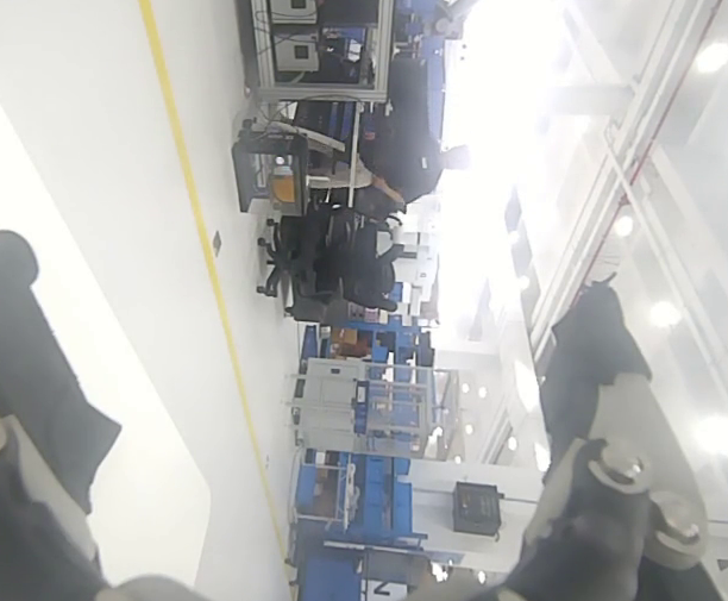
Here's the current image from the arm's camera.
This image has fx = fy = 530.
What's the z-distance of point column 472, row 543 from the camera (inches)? 244.5
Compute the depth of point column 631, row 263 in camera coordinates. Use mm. 7013
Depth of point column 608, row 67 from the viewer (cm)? 656.8
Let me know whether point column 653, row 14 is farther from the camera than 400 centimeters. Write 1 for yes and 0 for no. 1
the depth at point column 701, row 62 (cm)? 588.5
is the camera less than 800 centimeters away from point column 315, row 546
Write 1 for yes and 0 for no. 1
